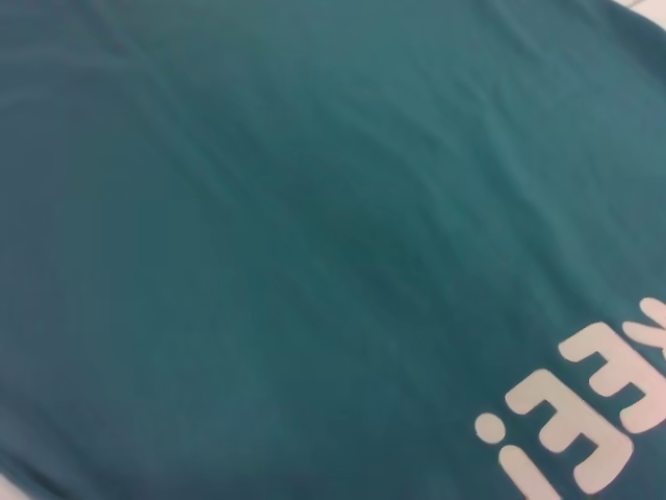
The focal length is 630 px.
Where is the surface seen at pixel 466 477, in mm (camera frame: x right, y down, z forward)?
(59, 94, 269)

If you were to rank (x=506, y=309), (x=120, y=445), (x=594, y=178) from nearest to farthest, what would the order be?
1. (x=120, y=445)
2. (x=506, y=309)
3. (x=594, y=178)

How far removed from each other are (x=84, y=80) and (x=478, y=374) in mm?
299

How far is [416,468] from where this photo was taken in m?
0.269

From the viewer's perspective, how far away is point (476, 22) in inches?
18.43

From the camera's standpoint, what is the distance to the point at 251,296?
316mm

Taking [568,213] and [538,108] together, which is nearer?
[568,213]

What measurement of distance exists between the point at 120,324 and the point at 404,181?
0.175 metres

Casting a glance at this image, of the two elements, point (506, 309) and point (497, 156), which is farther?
point (497, 156)

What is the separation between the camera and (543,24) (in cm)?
47.1

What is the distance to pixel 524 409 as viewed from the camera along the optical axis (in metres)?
0.289

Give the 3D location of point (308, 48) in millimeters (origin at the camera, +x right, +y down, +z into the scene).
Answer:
(-12, -142, 439)

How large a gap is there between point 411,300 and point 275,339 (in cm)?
7.2

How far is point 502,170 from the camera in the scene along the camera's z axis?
0.377m

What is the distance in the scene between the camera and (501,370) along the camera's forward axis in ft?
0.983

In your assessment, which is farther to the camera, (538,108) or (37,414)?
(538,108)

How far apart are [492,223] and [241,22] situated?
9.20 inches

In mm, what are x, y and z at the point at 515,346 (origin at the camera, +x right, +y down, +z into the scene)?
(91, 45, 308)

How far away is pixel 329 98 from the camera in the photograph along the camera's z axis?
0.409 metres

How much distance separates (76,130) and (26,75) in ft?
0.207

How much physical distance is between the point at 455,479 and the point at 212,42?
0.321m

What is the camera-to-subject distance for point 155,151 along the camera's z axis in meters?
0.372

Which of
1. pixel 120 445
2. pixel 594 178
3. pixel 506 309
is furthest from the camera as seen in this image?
pixel 594 178
